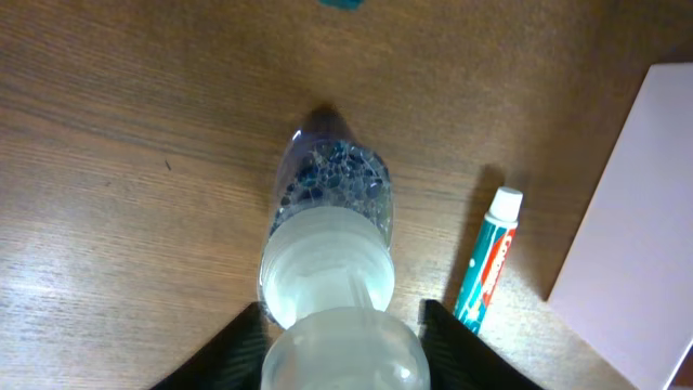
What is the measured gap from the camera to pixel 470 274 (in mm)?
252

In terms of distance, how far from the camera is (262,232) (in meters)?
0.231

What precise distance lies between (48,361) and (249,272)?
15.3 centimetres

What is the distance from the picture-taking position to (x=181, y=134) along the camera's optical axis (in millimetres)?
205

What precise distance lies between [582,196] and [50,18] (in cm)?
34.6

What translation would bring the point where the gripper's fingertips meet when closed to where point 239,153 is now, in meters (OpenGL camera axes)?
(-0.064, 0.059, -0.118)

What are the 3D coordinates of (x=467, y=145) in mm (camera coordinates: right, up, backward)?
(79, 33, -232)

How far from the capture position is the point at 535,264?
271mm

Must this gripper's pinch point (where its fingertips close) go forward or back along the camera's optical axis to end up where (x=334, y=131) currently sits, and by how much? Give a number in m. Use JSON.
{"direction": "forward", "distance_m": 0.122}

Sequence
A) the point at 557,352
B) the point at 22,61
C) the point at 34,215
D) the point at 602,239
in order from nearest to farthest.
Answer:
the point at 22,61 → the point at 34,215 → the point at 602,239 → the point at 557,352

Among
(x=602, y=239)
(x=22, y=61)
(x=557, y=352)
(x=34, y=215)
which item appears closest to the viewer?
(x=22, y=61)

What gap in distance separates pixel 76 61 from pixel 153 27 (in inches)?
1.77

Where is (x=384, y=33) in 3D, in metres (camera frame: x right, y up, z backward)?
(0.022, 0.094, -0.203)

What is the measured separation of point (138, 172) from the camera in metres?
0.208

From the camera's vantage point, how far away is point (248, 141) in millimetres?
212

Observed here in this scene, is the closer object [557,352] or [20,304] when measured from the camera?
[20,304]

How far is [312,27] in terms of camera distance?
0.196 m

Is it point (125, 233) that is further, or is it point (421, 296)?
point (421, 296)

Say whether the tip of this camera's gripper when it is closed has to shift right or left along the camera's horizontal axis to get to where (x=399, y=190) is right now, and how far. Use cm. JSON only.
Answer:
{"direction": "right", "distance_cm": 3.5}

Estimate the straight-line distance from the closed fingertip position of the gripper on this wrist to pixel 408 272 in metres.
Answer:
0.170

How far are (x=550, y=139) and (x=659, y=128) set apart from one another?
61mm

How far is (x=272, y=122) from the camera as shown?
21.0cm

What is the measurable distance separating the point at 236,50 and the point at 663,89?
0.860 feet

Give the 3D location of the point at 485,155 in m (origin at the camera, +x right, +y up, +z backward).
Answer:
(0.093, 0.027, -0.236)

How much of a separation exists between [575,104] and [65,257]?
344 mm

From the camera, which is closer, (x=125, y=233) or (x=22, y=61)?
(x=22, y=61)

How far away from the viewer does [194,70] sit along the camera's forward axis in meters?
0.195
